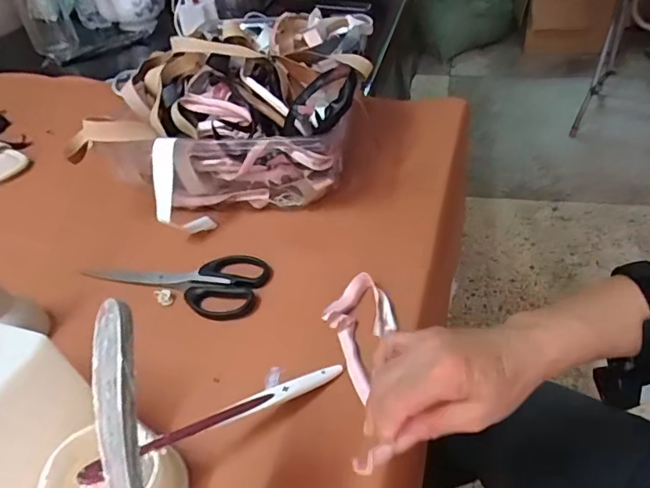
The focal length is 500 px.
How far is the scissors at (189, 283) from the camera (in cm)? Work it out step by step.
Opposite edges: (92, 277), (261, 259)
Physical size parallel to the image plane ≈ 17.1 cm
Size in pixels = √((261 − 92)² + (277 − 259)²) = 170 px
Depth = focal length × physical size ÷ size in pixels = 500 × 17.1 ÷ 170 = 50.3 cm
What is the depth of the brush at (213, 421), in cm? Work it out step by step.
Opposite edges: (78, 479), (342, 365)
Physical size parallel to the image plane ≈ 20.8 cm
Size in pixels = √((342 − 78)² + (479 − 365)²) = 288 px
Depth = focal length × physical size ÷ size in pixels = 500 × 20.8 ÷ 288 = 36.1 cm
